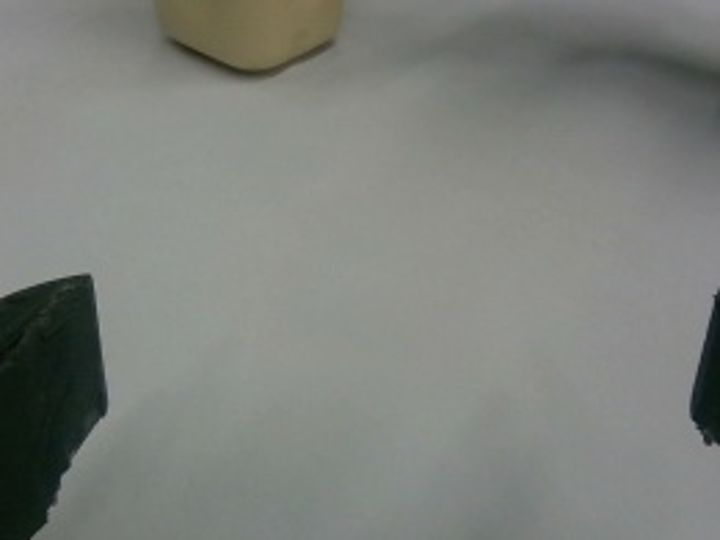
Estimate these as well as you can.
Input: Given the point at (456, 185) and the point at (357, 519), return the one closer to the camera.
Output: point at (357, 519)
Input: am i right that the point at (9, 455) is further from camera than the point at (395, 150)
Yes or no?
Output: No.
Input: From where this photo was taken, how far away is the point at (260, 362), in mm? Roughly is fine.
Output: 188
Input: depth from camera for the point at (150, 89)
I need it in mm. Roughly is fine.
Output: 298
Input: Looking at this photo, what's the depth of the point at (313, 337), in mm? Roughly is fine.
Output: 197
